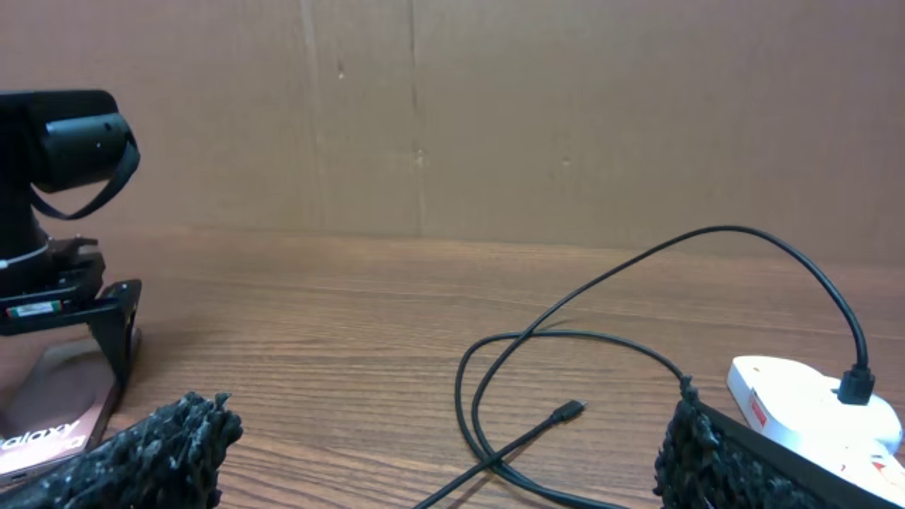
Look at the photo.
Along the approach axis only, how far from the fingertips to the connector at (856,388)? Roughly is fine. The connector at (856,388) is 0.14 m ahead.
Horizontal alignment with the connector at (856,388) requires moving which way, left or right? I'd say right.
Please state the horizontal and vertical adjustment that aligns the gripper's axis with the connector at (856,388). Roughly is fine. Move the gripper 0.23 m to the right and 0.11 m down.
